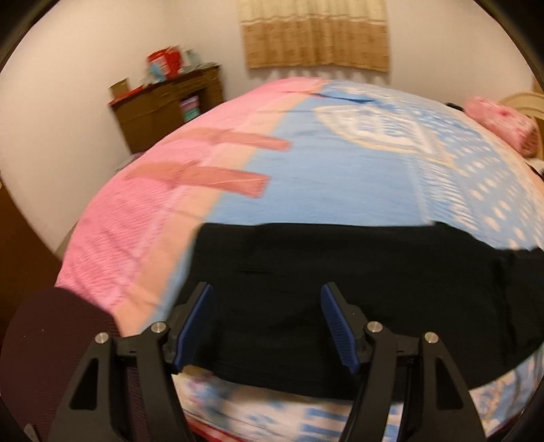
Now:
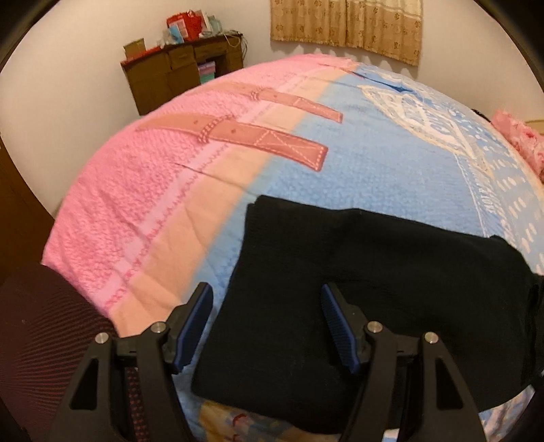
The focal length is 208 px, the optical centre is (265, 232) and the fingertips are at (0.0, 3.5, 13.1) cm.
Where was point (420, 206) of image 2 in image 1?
[347, 211]
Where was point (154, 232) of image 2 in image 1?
[142, 255]
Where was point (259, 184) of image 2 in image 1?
[211, 214]
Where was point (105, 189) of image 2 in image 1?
[105, 227]
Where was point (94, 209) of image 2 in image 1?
[98, 242]
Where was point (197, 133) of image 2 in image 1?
[169, 179]
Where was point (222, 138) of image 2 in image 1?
[187, 182]
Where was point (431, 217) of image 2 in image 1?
[357, 218]
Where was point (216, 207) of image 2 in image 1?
[182, 234]
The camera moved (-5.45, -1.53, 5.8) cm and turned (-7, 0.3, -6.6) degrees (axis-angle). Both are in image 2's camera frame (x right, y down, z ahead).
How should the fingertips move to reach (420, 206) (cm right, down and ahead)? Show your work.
In image 1: (347, 211)
Lens distortion: too large to triangulate
Depth by eye ≈ 15.8 cm
Right of the camera ≈ 14.8 cm
Down from the camera ≈ -2.4 cm
From the fingertips = (right, down, depth) - fingertips = (14.8, -2.4, 15.8) - (0.0, 3.5, 13.1) = (14.8, -5.9, 2.7) cm
Would the fingertips close on that exact spot? no
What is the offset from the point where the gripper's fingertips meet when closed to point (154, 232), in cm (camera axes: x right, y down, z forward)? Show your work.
In image 1: (142, 255)
Lens distortion: too large to triangulate
Depth by eye ≈ 15.1 cm
Right of the camera ≈ -8.9 cm
Down from the camera ≈ 0.0 cm
From the fingertips = (right, down, depth) - fingertips = (-8.9, 0.0, 15.1) - (0.0, 3.5, 13.1) = (-8.9, -3.5, 2.0) cm
Would the fingertips close on that exact spot? no
